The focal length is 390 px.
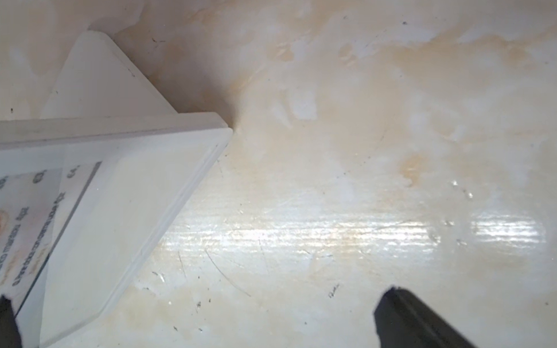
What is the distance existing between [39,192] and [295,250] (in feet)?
0.473

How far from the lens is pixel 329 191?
214 millimetres

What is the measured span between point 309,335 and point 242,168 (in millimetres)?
95

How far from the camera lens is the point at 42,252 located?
0.474 ft

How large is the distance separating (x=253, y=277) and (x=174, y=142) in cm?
10.6

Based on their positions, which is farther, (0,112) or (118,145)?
(0,112)

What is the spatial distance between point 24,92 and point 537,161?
288 millimetres

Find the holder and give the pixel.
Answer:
(136, 179)

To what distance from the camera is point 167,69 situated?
0.209 metres

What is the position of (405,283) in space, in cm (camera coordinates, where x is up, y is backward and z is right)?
(-4.8, -22.2, 6.0)

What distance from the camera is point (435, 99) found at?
0.627 feet

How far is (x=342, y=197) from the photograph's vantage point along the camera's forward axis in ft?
0.701

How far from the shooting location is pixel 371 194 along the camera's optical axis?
0.691 feet

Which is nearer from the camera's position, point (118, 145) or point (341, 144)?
point (118, 145)

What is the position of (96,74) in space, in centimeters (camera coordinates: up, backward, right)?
(5.4, -20.7, -10.8)

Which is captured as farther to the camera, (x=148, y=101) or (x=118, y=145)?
(x=148, y=101)

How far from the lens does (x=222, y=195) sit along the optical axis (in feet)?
0.745

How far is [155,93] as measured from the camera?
8.05 inches
